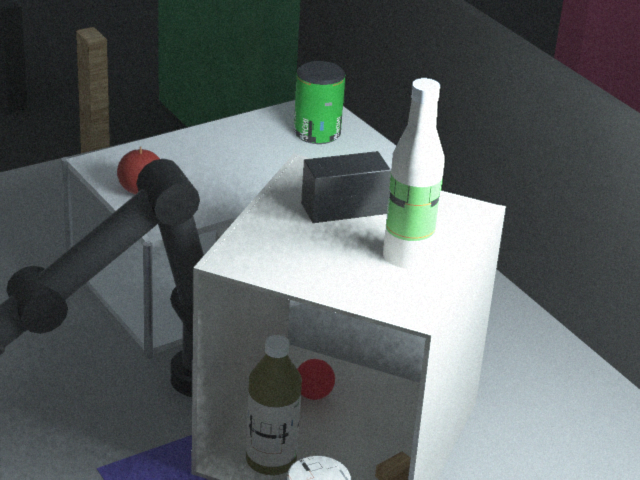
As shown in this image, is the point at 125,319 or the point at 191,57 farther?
the point at 191,57

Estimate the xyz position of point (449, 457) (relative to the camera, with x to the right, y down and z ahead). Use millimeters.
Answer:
(174, 292, 1938)

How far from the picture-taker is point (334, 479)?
5.520ft

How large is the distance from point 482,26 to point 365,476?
727 millimetres

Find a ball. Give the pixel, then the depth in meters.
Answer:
(316, 379), 1.974 meters

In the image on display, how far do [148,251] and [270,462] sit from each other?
34.0 cm

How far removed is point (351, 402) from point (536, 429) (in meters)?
0.258

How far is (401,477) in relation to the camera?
6.135ft

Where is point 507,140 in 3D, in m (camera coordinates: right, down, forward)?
(0.287, -0.152, 2.209)

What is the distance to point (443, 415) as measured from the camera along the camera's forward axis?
5.960ft

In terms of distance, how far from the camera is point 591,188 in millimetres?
2064

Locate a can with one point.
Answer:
(319, 102)

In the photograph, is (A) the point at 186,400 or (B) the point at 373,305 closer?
(B) the point at 373,305

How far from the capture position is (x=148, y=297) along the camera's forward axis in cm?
201.9

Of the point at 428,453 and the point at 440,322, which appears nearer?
the point at 440,322

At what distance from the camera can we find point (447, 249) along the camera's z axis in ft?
5.791

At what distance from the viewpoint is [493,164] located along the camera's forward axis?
7.402 ft

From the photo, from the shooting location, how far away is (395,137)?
8.154 feet

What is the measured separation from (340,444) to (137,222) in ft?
1.337
